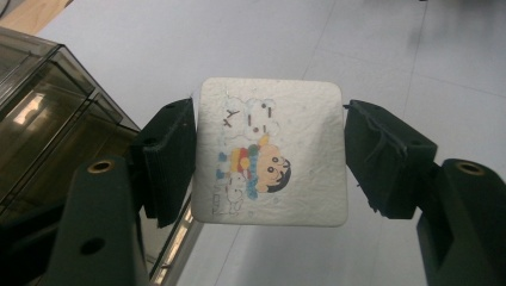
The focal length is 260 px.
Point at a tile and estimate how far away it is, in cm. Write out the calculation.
Location: (372, 28)
Opposite edges: (331, 16), (418, 37)
Span in pixels = √((418 - 331)² + (37 - 16)²) = 89 px
Real span ≈ 8.9 cm
Distance = focal length · real span / span in pixels = 260 · 8.9 / 89 = 26.0 cm
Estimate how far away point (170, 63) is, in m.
0.25
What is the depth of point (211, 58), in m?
0.25
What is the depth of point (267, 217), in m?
0.09
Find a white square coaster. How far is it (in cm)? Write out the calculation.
Location: (269, 178)
Opposite edges: (197, 150), (343, 153)
Span in pixels = √((343 - 197)² + (153 - 150)²) = 146 px
Real span ≈ 5.4 cm
Distance = focal length · real span / span in pixels = 260 · 5.4 / 146 = 9.6 cm
